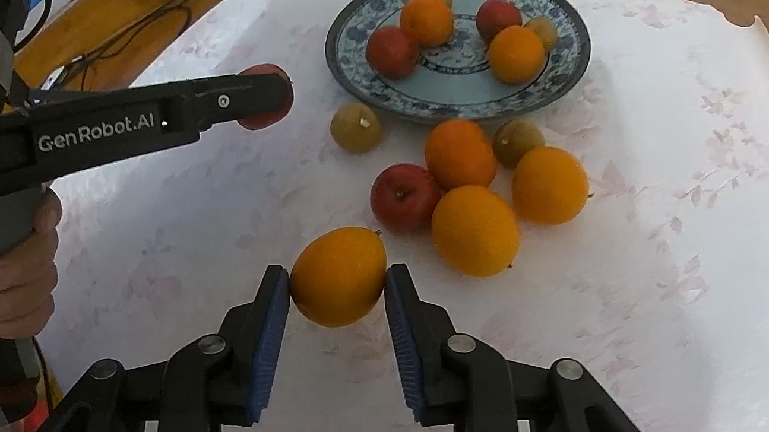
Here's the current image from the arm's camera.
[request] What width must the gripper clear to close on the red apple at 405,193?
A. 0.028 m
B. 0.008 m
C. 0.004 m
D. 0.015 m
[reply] A
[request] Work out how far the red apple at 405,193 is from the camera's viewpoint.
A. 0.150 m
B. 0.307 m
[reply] A
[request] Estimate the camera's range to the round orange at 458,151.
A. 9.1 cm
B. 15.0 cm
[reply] B
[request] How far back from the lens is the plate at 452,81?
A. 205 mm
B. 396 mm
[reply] A
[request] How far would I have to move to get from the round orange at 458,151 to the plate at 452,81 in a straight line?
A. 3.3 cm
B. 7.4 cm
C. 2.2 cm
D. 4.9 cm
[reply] B
